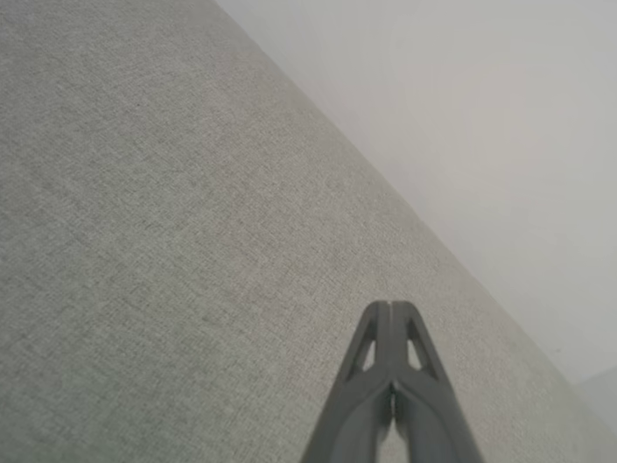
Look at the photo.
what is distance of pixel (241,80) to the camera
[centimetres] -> 33.0 cm or so.
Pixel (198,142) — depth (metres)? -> Looks like 0.256 m.
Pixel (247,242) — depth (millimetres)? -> Roughly 231 mm from the viewpoint.
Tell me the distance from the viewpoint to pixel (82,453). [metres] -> The camera is 0.148 m from pixel (82,453).
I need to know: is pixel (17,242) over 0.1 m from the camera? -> Yes
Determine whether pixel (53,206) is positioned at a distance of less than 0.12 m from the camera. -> No
